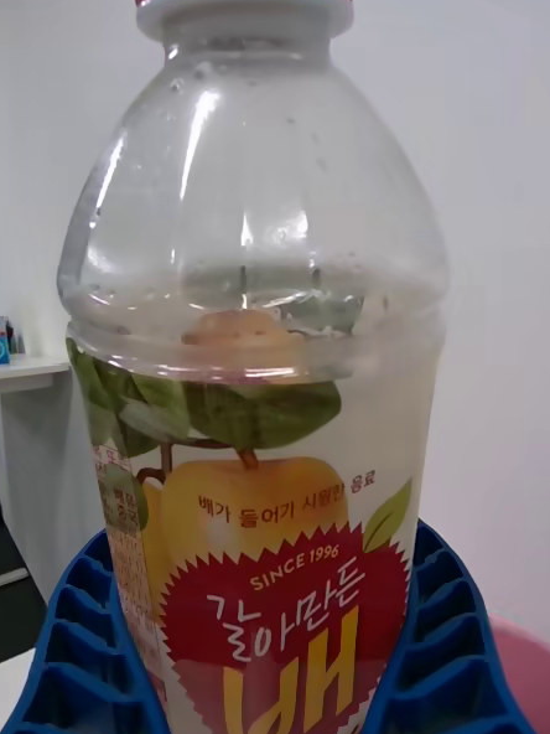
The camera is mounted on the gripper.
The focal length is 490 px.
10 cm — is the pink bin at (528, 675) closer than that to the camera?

no

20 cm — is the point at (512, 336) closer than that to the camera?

no

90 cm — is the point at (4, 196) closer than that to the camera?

no

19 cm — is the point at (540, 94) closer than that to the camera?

no

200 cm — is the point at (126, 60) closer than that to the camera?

yes

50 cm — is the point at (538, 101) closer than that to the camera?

yes

